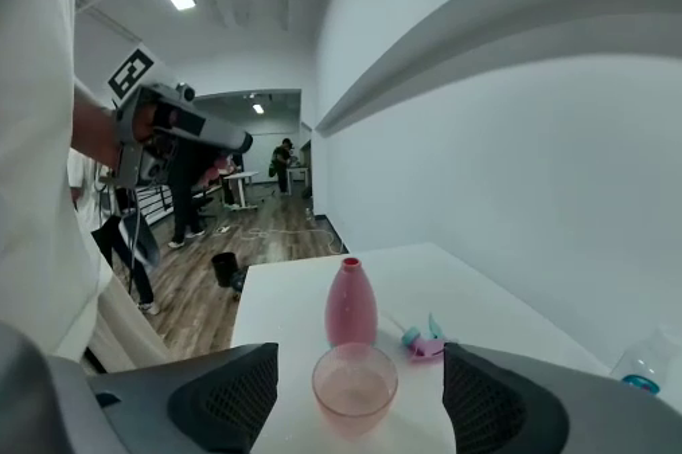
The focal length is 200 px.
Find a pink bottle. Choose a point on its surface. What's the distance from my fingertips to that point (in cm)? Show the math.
Where the fingertips would meet: at (342, 342), depth ≈ 10.7 cm
Pink bottle: at (349, 305), depth ≈ 26.9 cm
Forward = object depth − fingertip depth = 26.9 − 10.7 = 16.2 cm
Right of the fingertips ≈ -0.1 cm
Down from the fingertips ≈ 2.6 cm
Distance = √(forward² + right² + down²) = √(16.2² + (-0.1)² + 2.6²) = 16.4 cm
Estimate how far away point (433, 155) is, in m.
0.717
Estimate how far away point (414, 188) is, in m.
0.873
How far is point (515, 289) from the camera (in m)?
0.442
